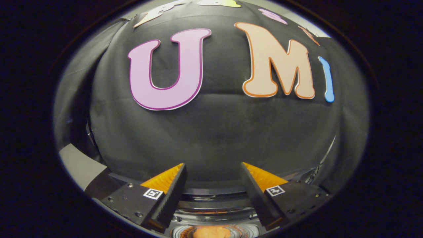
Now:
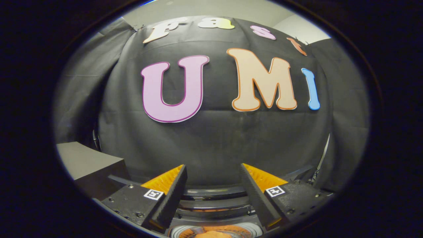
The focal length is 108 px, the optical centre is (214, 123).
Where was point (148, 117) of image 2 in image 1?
[137, 104]
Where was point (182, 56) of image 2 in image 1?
[176, 31]
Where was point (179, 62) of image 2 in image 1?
[173, 38]
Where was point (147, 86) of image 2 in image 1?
[134, 69]
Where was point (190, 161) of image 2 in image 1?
[189, 155]
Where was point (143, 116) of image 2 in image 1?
[131, 104]
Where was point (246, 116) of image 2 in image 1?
[259, 103]
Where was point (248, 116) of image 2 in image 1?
[261, 103]
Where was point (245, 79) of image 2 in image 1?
[259, 57]
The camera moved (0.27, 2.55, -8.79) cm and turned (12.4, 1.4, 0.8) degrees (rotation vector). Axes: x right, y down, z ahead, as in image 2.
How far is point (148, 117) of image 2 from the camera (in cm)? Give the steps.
Match in image 1: (137, 104)
Lens distortion: too large to triangulate
Depth ≈ 38.1 cm
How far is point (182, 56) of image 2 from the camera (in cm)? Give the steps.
Match in image 1: (176, 31)
Lens distortion: too large to triangulate
Depth ≈ 35.5 cm
